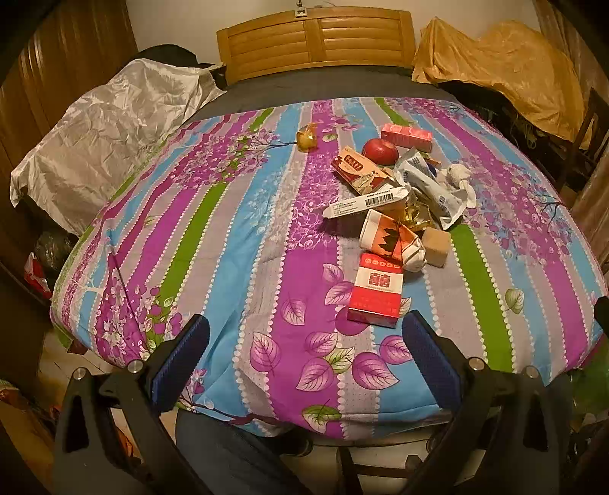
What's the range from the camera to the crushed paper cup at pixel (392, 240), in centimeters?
27.0 cm.
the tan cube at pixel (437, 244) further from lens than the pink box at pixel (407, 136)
No.
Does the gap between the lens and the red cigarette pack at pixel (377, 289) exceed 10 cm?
Yes.
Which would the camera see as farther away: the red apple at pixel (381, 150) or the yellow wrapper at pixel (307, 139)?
The yellow wrapper.
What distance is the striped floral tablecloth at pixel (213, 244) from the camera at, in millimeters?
364 mm.
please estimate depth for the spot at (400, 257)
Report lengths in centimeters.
25.8 cm.
